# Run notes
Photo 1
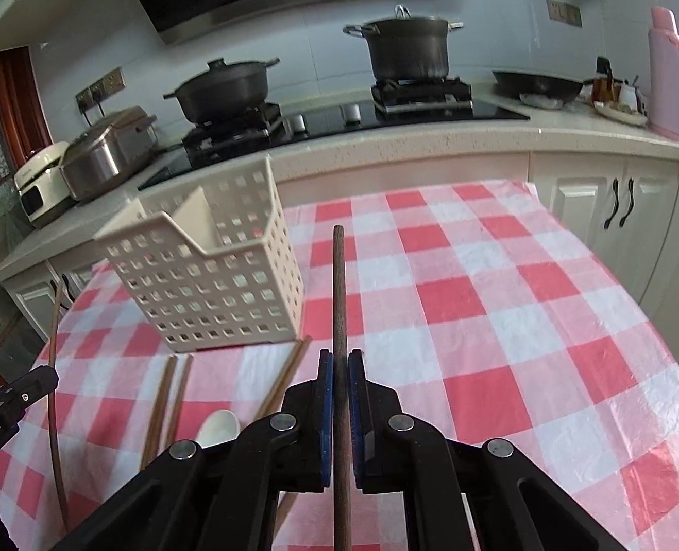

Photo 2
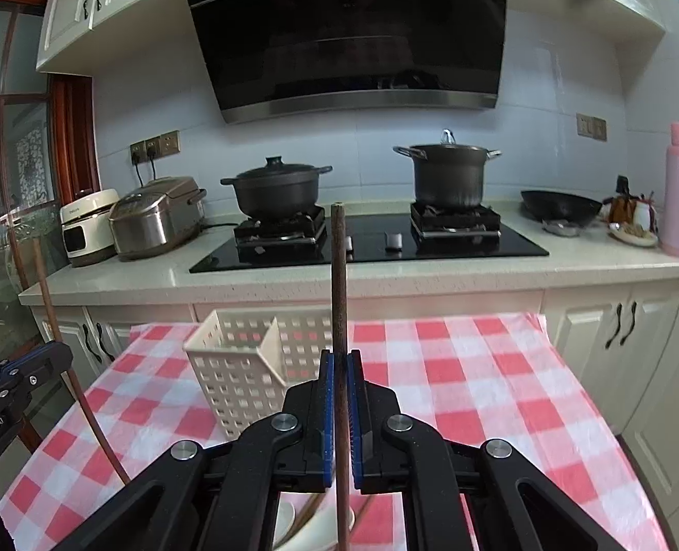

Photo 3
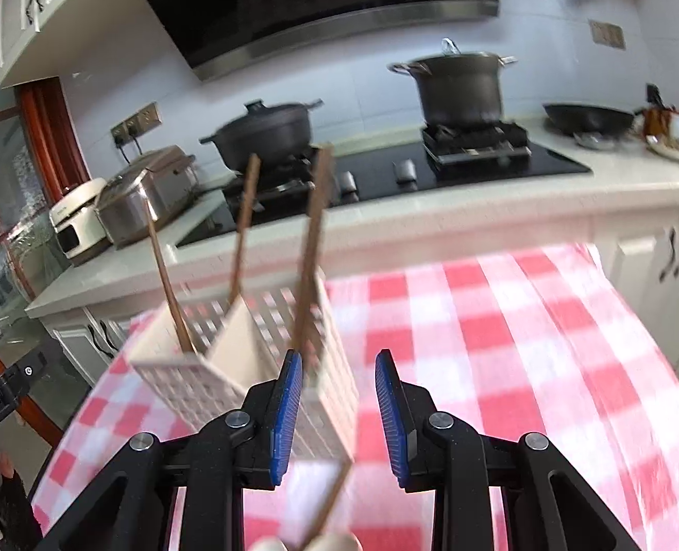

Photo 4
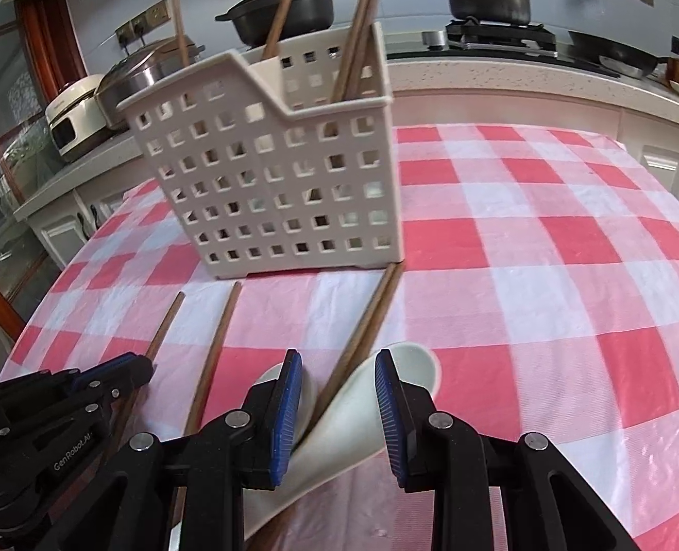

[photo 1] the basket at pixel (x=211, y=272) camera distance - 23.2 centimeters.
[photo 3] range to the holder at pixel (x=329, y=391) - 20.8 centimeters.
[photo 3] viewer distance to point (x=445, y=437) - 7.1 centimeters.
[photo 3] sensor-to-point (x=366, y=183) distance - 57.0 centimeters.
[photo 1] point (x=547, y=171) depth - 49.7 centimeters.
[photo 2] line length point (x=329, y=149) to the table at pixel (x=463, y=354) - 84.2 centimeters.
